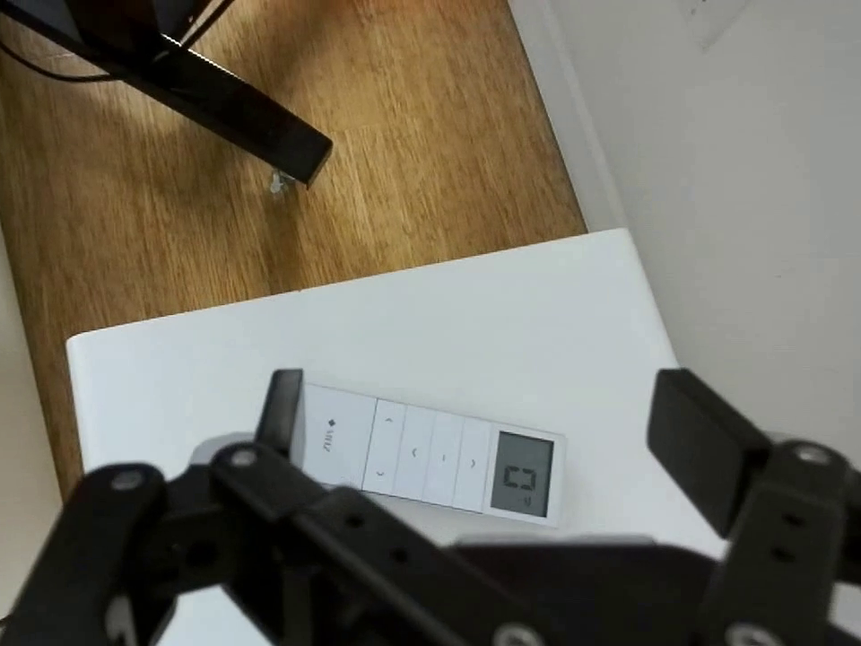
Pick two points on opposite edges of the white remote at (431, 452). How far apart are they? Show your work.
Physical size: about 4.4 cm
Edge pixels: (422, 501), (440, 411)
Apparent size = sqrt((440 - 422)^2 + (501 - 411)^2) = 92 px
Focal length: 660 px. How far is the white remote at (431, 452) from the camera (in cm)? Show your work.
Distance from the camera = focal length * physical size / apparent size = 660 * 4.4 / 92 = 31.6 cm
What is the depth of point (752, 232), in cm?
73.2
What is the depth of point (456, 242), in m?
1.02
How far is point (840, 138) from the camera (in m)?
0.61
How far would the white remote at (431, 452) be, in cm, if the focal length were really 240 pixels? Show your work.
Distance from the camera = focal length * physical size / apparent size = 240 * 4.4 / 92 = 11.5 cm
